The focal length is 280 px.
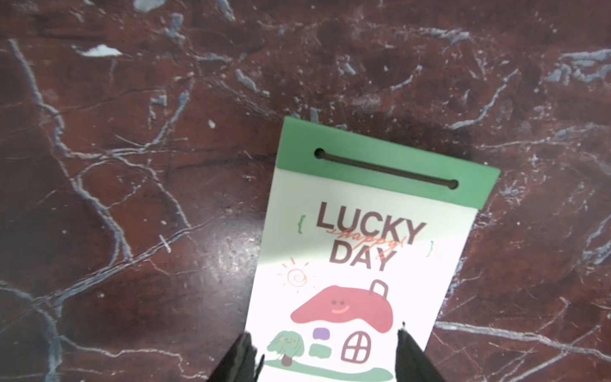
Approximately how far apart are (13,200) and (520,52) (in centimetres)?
23.1

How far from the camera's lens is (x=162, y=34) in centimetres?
11.5

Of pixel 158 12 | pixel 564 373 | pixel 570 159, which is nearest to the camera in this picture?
pixel 158 12

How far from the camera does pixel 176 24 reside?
4.50 inches

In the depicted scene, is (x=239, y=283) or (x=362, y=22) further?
(x=239, y=283)

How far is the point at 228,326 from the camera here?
15.4cm

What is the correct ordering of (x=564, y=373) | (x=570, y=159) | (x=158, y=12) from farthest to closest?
1. (x=564, y=373)
2. (x=570, y=159)
3. (x=158, y=12)

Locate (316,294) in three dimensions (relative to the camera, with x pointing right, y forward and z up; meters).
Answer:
(0.006, 0.132, -0.044)

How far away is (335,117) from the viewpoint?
12.5 centimetres

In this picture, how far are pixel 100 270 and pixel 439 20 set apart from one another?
18.7 centimetres

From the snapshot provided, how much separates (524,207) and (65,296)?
23.3 cm

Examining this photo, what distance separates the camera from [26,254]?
5.53 inches

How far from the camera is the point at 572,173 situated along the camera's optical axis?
0.136m

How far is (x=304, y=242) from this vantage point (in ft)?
0.407

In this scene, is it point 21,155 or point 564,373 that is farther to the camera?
point 564,373

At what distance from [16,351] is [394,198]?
201mm

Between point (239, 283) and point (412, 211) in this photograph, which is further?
point (239, 283)

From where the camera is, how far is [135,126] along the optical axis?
4.91 inches

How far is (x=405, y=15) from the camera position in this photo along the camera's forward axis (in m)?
0.115

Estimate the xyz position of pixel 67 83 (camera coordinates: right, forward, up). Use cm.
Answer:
(-9.5, 12.0, 4.0)

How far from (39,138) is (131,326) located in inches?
3.59

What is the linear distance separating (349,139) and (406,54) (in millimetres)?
45

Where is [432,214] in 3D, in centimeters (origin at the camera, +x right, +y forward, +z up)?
(5.5, 12.1, -0.9)
